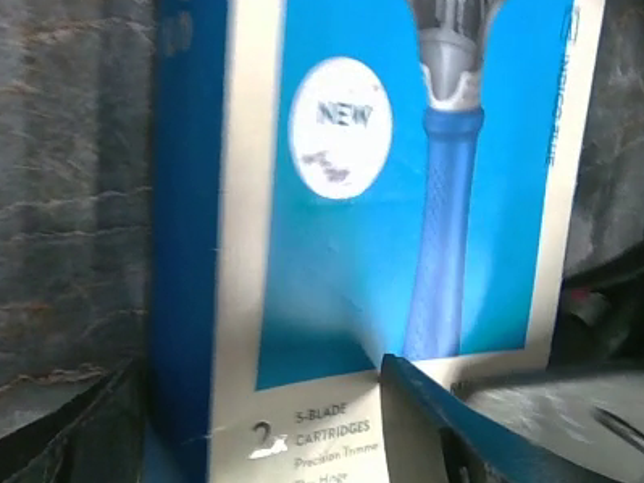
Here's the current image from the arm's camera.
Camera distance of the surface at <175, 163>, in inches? Approximately 5.2 inches
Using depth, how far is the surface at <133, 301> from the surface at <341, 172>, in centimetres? Approximately 5.7 centimetres
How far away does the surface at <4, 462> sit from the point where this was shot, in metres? Approximately 0.081 metres
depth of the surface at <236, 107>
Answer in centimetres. Approximately 11.9 centimetres
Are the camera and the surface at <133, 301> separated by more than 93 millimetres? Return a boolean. True
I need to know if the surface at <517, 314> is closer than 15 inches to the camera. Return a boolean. True
